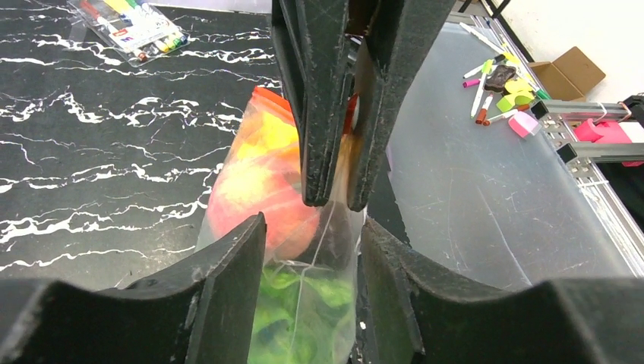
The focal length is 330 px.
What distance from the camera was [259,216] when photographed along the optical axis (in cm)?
14.6

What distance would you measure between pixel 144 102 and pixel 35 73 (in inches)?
5.58

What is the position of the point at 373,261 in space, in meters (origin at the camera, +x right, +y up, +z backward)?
(0.019, -0.025, -0.110)

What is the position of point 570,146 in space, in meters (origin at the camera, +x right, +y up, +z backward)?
(0.481, 0.073, -0.613)

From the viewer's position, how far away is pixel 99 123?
41.8cm

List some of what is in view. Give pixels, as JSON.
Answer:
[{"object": "bag", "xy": [304, 304]}]

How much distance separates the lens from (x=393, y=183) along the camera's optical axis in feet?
1.609

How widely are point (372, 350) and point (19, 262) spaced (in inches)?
14.88

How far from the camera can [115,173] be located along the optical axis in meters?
0.392

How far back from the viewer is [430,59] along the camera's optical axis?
26.65 inches

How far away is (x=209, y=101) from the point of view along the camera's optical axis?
1.572ft

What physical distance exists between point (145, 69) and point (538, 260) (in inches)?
25.68

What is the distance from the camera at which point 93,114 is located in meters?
0.423

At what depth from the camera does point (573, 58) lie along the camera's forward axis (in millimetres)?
1927

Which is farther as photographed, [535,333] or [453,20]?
[453,20]

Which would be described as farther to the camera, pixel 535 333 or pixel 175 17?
pixel 175 17

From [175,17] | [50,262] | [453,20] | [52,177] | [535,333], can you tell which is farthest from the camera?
[453,20]

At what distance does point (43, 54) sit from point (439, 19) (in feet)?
1.843
